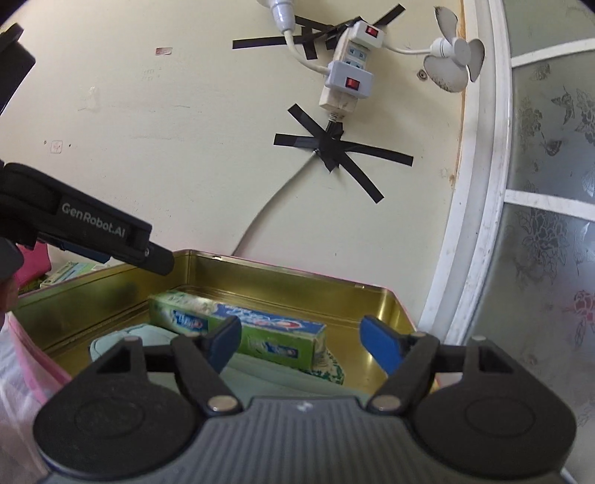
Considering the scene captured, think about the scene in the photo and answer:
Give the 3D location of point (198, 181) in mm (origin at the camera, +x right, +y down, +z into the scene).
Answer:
(-158, -114, 382)

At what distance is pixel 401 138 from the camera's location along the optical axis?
1.355 feet

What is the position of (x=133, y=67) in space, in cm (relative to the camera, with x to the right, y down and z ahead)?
(-28.0, -31.1, 30.8)

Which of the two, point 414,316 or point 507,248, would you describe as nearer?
point 507,248

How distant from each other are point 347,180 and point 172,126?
11.26 inches

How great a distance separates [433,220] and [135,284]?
1.544ft

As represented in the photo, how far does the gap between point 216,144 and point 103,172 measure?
0.20 metres

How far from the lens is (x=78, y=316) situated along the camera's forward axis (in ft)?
0.61

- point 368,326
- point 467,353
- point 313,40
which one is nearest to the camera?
point 467,353

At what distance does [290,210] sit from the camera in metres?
0.41

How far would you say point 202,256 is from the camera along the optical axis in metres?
0.38

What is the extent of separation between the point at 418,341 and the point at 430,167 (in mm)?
431

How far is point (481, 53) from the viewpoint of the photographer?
25.4 cm

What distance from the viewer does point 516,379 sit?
5.4 centimetres

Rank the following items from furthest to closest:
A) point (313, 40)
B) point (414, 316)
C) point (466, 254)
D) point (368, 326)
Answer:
point (414, 316), point (466, 254), point (313, 40), point (368, 326)

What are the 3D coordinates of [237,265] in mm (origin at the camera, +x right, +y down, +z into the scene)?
(-92, 10, 375)

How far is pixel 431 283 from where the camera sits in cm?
48.5

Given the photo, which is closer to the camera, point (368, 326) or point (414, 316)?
point (368, 326)

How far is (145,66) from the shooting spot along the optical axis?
1.027 feet

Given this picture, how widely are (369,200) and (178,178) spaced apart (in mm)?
299

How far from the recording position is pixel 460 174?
0.43m

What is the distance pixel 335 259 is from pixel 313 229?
0.198ft
